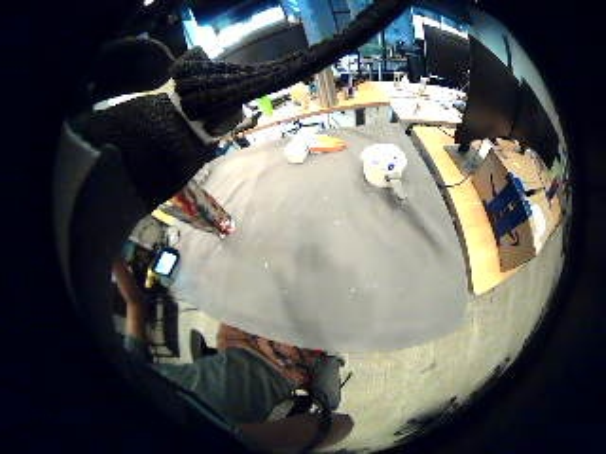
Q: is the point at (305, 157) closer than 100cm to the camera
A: Yes
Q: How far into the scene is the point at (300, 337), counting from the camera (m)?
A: Maybe 0.268m.
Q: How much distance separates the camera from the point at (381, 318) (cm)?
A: Approximately 24.9cm.
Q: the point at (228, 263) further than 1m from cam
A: No
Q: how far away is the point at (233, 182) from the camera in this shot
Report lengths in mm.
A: Approximately 616mm.
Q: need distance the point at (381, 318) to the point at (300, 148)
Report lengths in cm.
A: Roughly 59.3cm in a straight line.
